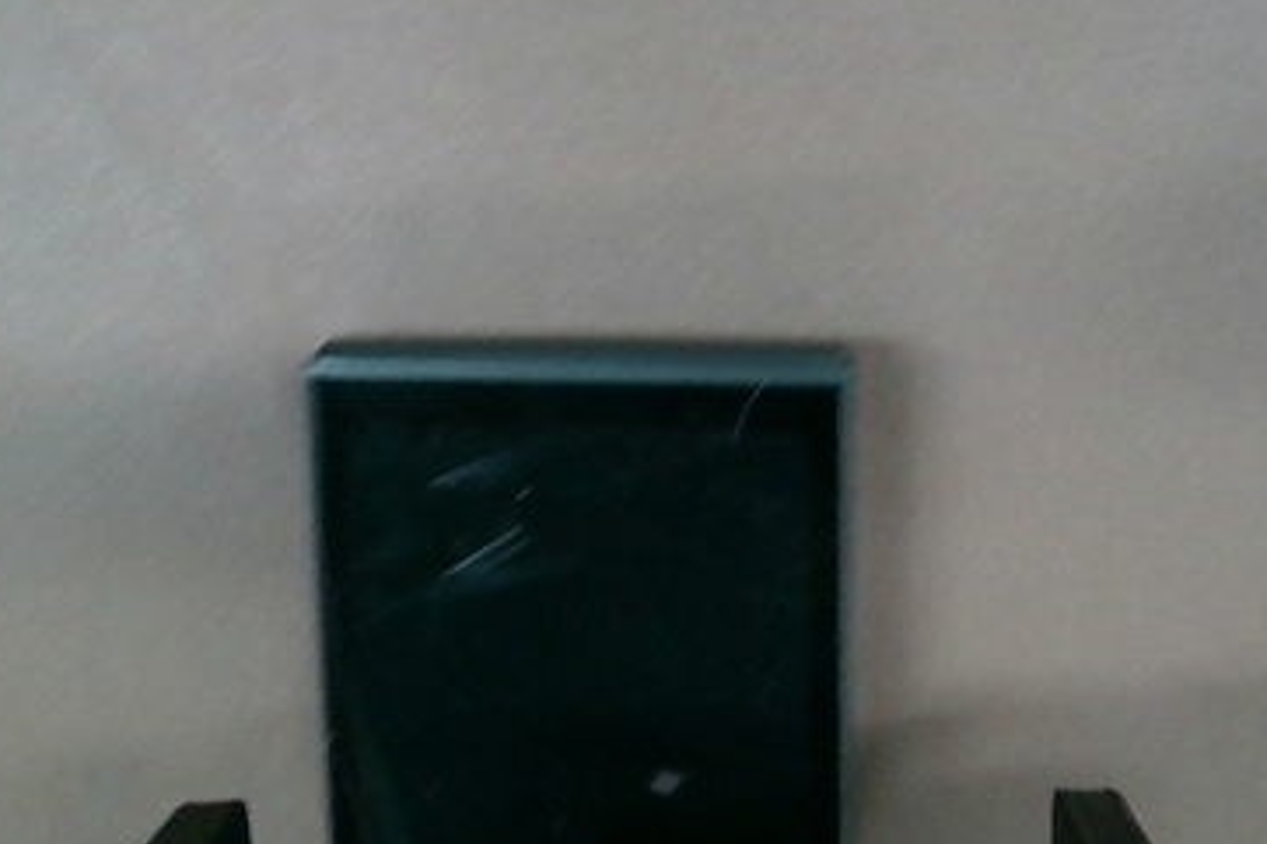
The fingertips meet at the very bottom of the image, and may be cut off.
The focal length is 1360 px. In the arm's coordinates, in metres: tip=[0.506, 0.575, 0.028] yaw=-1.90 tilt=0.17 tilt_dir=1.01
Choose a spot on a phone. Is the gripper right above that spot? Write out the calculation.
Phone: pixel (586, 646)
Going straight down, the gripper lands at: (674, 781)
Gap right in the picture: about -0.011 m
Gap up in the picture: about 0.017 m
Picture right, in the arm's axes = (cos(yaw), sin(yaw)) = (cos(-1.90), sin(-1.90)) = (-0.323, -0.946)
Picture up, in the arm's axes = (-sin(yaw), cos(yaw)) = (0.946, -0.323)
Move = gap right * picture right + gap up * picture up = -0.011 * (-0.323, -0.946) + 0.017 * (0.946, -0.323) = (0.020, 0.005) m
New position = tip + move = (0.506, 0.575) + (0.020, 0.005) = (0.526, 0.580) m
Length of the move = sqrt(0.020^2 + 0.005^2) = 0.021 m
Lined up (within 0.02 m)? 0.021 >= 0.02, so no
